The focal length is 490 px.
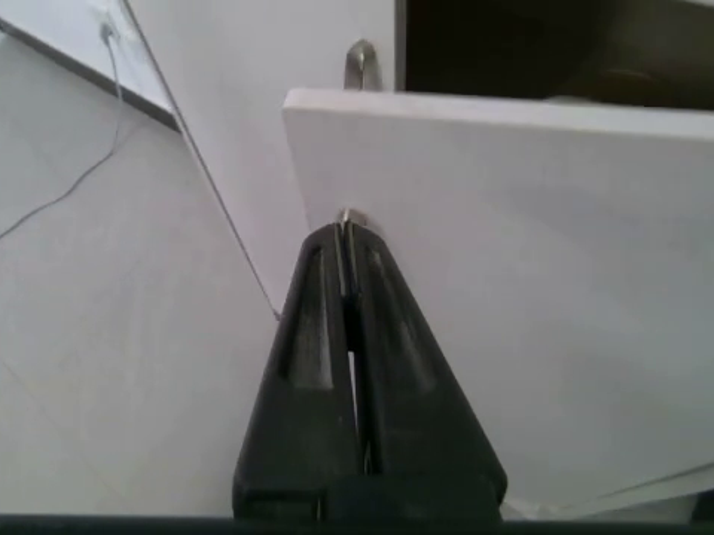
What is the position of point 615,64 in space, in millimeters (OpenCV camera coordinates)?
(207, -165, 415)

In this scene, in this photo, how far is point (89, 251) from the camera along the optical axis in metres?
1.136

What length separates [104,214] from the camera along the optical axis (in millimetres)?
1184

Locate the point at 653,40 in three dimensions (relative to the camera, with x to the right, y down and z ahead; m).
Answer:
(0.222, -0.171, 0.389)

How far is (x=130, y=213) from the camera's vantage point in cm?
117.1

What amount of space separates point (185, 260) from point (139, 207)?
0.230 metres

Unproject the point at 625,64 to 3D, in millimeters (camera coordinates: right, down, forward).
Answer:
(213, -163, 411)

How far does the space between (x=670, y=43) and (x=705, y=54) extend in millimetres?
24

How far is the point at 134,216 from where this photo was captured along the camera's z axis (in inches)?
45.85

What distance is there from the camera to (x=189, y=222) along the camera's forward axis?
112.8 centimetres

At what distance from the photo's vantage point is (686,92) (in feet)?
1.320

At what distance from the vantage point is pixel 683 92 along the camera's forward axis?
403 millimetres

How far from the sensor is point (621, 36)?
0.399m

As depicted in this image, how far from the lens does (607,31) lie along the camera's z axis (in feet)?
1.317
